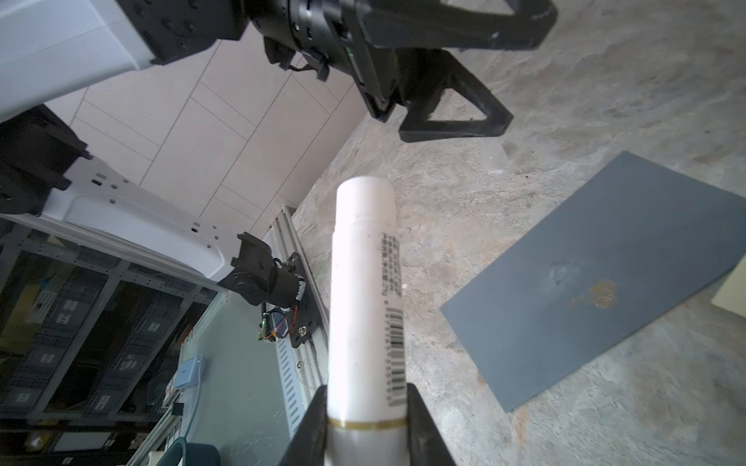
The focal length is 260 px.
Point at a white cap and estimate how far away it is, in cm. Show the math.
Location: (366, 198)
Opposite edges: (336, 202), (394, 201)
Size in pixels = √((394 − 336)² + (202 − 201)²) = 58 px
True size ≈ 2.2 cm
Depth = focal length × true size ÷ size in pixels = 260 × 2.2 ÷ 58 = 9.9 cm
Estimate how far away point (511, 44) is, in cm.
11.2
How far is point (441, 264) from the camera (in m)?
0.33
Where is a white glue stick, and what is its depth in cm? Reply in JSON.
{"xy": [366, 390], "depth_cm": 7.3}
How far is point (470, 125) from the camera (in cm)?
19.0
